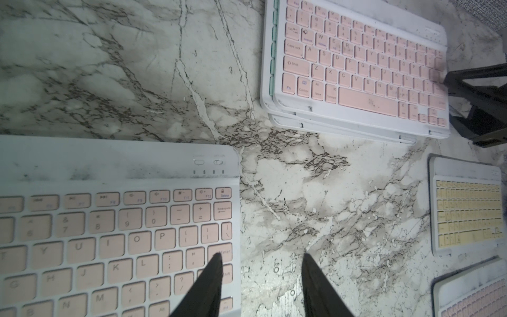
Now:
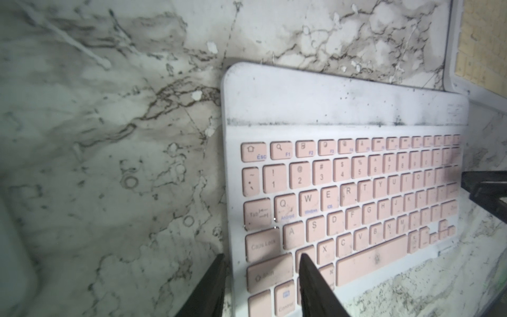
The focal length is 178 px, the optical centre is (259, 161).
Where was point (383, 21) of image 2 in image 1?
[386, 195]
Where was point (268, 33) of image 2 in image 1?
[335, 206]
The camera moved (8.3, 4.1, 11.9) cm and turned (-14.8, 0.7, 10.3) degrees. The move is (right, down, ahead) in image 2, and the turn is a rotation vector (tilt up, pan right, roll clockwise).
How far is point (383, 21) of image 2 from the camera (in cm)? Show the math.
Same point in image 1: (386, 195)
Lens distortion: small, but non-square pixels can throw off triangulation
Depth by eye ≈ 12.3 cm
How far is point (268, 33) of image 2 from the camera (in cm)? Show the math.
Same point in image 1: (335, 206)
Lens distortion: small, but non-square pixels can throw off triangulation
Depth by eye ≈ 9.2 cm
